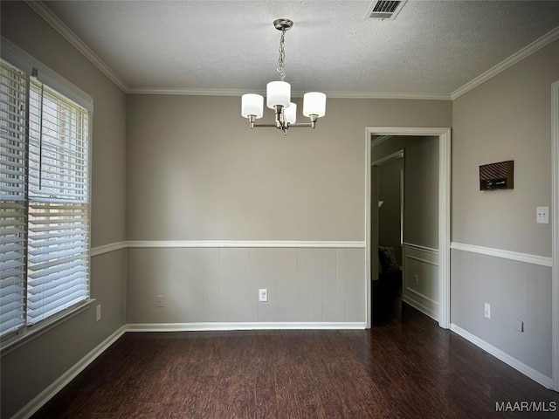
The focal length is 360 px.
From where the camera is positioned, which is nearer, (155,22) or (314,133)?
(155,22)

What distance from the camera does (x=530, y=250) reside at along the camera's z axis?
106 inches

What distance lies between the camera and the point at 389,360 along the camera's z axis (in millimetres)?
2979

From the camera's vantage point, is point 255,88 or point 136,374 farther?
point 255,88

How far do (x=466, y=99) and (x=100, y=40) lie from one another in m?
3.32

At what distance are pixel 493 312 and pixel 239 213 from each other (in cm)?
252

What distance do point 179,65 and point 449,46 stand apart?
7.18 feet

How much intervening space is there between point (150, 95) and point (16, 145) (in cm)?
181

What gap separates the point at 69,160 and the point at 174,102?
1396mm

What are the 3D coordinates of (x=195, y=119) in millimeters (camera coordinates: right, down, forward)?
(-881, -945, 3727)

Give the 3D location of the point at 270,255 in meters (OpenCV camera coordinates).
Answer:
(-0.10, 0.48, 3.74)

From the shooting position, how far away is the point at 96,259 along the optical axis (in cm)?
303

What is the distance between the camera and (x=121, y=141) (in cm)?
359

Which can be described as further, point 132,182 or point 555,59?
point 132,182

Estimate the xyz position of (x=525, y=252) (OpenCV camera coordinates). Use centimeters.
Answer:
(190, 33, 275)

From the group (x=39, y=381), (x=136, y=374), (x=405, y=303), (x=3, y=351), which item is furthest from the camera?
(x=405, y=303)

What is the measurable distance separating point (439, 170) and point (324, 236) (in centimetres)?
146

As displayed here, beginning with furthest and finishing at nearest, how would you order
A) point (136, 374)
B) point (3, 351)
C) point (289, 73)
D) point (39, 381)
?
point (289, 73)
point (136, 374)
point (39, 381)
point (3, 351)

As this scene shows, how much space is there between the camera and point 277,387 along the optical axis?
8.29ft

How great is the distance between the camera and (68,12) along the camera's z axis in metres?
2.27

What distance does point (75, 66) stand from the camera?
8.80 feet

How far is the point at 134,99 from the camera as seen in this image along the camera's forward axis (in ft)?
12.1

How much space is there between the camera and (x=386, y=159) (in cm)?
575
